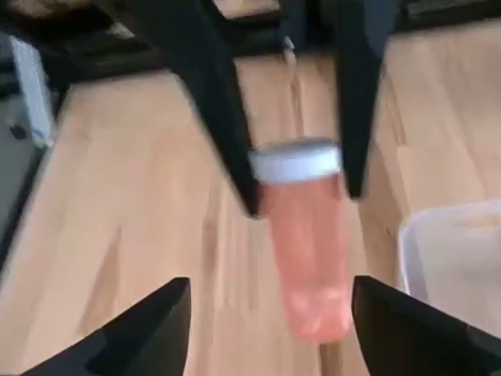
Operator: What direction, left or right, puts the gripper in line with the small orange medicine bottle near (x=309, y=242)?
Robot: Right.
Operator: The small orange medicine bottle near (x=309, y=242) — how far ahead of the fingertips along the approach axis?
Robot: About 13 mm.
